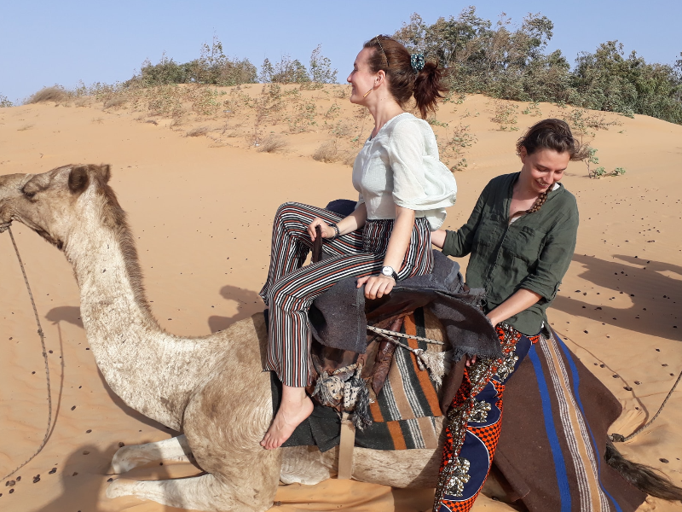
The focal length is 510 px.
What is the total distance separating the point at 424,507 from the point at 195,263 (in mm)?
6319

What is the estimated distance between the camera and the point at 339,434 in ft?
8.91

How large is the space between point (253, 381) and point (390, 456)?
839 millimetres

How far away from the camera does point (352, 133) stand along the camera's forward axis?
19462 mm

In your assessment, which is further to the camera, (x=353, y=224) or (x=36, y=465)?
(x=36, y=465)

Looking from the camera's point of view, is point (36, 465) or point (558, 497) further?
point (36, 465)

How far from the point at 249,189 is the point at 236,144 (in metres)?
5.58

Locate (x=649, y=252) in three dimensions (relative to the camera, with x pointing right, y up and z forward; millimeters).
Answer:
(5279, 65, 8816)

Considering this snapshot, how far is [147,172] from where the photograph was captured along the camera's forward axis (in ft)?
51.0

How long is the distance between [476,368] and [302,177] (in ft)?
42.7

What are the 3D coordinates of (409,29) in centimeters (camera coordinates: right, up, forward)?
(350, 1156, 2609)

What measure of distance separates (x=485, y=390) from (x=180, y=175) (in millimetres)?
14381

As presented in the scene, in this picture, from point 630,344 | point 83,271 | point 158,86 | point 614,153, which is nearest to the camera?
point 83,271

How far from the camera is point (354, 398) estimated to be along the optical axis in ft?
8.50

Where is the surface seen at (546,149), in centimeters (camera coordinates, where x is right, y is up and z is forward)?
(106, 55, 264)

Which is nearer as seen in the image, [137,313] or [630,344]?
[137,313]

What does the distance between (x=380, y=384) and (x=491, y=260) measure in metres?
0.99

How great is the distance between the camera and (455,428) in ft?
8.43

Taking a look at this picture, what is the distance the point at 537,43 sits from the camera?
26.8 meters

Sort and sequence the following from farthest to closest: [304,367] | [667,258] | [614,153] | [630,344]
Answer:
[614,153] → [667,258] → [630,344] → [304,367]

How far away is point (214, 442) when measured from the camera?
275 cm

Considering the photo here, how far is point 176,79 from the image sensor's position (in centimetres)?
2811

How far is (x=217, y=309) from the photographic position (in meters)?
6.59
